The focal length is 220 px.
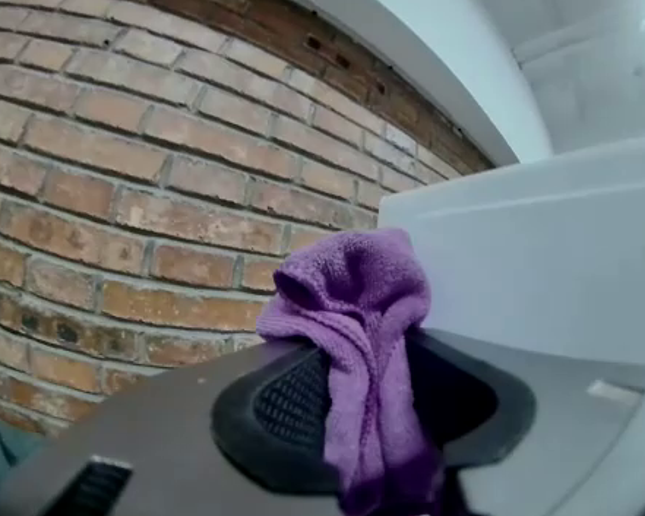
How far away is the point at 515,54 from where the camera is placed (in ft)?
2.970

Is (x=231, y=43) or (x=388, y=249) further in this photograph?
(x=231, y=43)

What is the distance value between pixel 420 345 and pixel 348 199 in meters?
0.347

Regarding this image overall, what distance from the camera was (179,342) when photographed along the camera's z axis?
0.284 metres

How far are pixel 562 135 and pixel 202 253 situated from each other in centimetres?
391.6

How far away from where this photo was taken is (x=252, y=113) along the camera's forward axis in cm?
30.8

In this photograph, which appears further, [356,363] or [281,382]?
[356,363]

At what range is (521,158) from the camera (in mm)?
630

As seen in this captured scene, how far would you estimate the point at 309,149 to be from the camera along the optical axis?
35.9 centimetres

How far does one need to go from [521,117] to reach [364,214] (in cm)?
119.1

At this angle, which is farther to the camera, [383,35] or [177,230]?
[383,35]

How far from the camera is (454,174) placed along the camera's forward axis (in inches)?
23.17

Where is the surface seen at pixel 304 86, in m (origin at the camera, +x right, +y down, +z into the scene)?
(-0.045, -0.315, 0.342)

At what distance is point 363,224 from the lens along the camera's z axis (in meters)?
0.422

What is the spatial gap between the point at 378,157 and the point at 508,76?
3.870ft

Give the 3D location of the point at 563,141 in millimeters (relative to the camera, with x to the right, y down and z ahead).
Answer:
(3301, -1522, 1667)

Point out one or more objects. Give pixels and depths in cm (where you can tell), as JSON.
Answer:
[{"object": "cloth", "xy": [360, 354], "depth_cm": 9.7}, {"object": "white microwave wall", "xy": [581, 256]}]

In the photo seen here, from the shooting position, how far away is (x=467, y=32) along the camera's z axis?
434 mm
